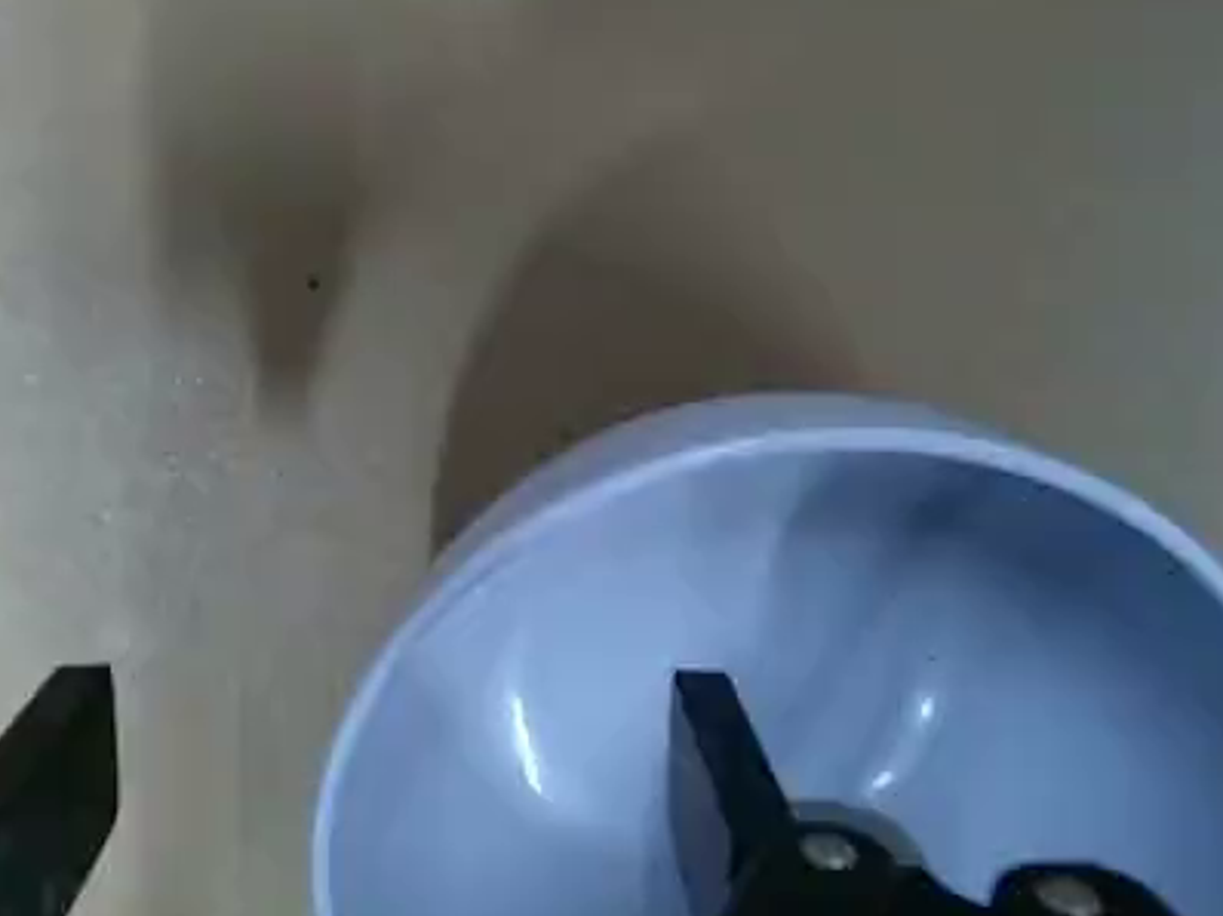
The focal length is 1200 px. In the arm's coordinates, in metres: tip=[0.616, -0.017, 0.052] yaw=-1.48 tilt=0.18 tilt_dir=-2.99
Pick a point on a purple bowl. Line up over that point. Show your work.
Purple bowl: at (825, 671)
Where the gripper would land: (415, 502)
Offset right in the picture ≈ 0.072 m
Offset up in the picture ≈ -0.027 m
Picture right, in the arm's axes = (cos(yaw), sin(yaw)) = (cos(-1.48), sin(-1.48)) = (0.091, -0.996)
Picture up, in the arm's axes = (-sin(yaw), cos(yaw)) = (0.996, 0.091)
Move = offset right · picture right + offset up · picture up = 0.072 · (0.091, -0.996) + (-0.027) · (0.996, 0.091) = (-0.020, -0.074) m
New position = tip + move = (0.616, -0.017) + (-0.020, -0.074) = (0.596, -0.091) m
Length of the move = √((-0.020)² + (-0.074)²) = 0.077 m
Lined up to begin with (within 0.02 m)? 0.077 ≥ 0.02, so no
